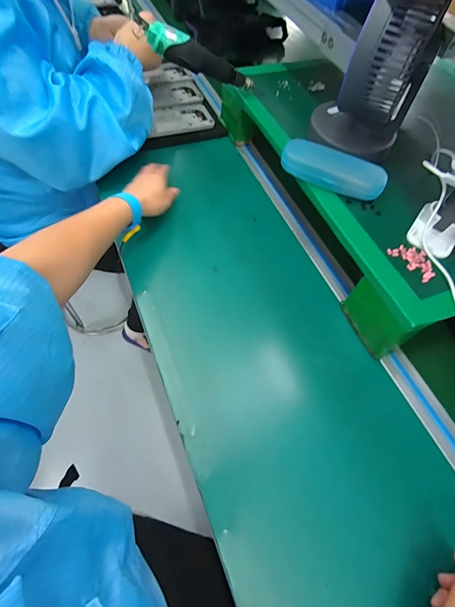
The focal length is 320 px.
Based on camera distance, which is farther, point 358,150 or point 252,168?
point 252,168

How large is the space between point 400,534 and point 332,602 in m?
0.12

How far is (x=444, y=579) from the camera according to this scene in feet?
1.04

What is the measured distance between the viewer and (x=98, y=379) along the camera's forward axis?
3.833 feet

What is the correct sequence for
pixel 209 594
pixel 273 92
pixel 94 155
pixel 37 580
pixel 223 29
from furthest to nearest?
pixel 223 29
pixel 273 92
pixel 94 155
pixel 209 594
pixel 37 580

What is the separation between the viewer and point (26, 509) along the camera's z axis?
0.17m

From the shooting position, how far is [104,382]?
1166 mm

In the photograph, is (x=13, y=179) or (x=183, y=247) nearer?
(x=183, y=247)

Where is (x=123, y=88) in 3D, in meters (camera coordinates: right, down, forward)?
(-0.170, -0.354, 0.525)

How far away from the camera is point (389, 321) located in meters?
0.41

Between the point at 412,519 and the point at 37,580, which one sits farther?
the point at 412,519

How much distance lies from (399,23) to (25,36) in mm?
492

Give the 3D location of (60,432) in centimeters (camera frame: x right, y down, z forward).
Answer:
(-57.4, 44.3, 110.1)

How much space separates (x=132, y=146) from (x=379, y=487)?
25.08 inches

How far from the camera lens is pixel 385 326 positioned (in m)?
0.42

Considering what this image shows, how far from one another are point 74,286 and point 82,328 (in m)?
0.88

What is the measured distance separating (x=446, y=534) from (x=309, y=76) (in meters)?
0.77

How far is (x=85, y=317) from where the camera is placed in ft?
3.84

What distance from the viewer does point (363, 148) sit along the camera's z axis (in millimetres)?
508

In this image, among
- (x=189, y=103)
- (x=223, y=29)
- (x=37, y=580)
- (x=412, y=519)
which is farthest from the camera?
(x=223, y=29)

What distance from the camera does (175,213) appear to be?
0.57 meters

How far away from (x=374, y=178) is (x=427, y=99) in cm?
52.8

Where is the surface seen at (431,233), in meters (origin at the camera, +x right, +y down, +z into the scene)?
(0.283, -0.096, 0.443)
